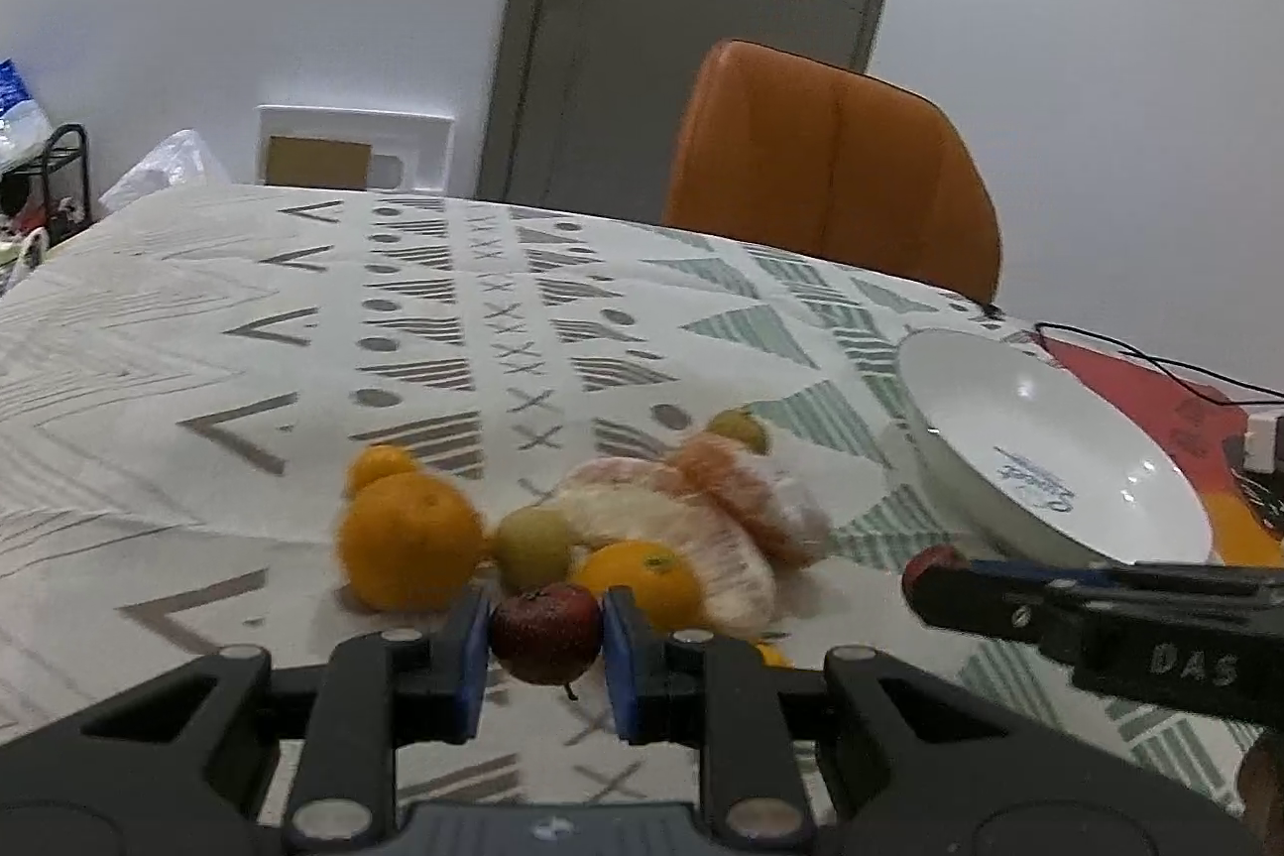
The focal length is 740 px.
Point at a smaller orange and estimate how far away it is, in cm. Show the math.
Pixel: (664, 582)
Edges: (597, 551), (701, 611)
Span in the image = √((701 - 597)² + (611 - 551)²) = 120 px
Physical span ≈ 3.3 cm
Distance = focal length × physical span / span in the image = 740 × 3.3 / 120 = 20.4 cm
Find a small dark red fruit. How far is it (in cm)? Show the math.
Pixel: (543, 632)
Edges: (545, 586), (545, 684)
Span in the image = 684 - 586 = 98 px
Physical span ≈ 1.8 cm
Distance = focal length × physical span / span in the image = 740 × 1.8 / 98 = 13.6 cm
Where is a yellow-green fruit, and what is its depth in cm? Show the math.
Pixel: (532, 547)
Edges: (494, 559), (573, 535)
Span in the image = √((573 - 494)² + (559 - 535)²) = 83 px
Physical span ≈ 2.4 cm
Distance = focal length × physical span / span in the image = 740 × 2.4 / 83 = 21.4 cm
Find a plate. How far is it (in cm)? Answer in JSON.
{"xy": [1044, 461], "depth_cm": 34.3}
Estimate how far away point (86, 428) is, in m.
0.234
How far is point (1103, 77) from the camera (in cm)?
81.8
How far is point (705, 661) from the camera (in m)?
0.097
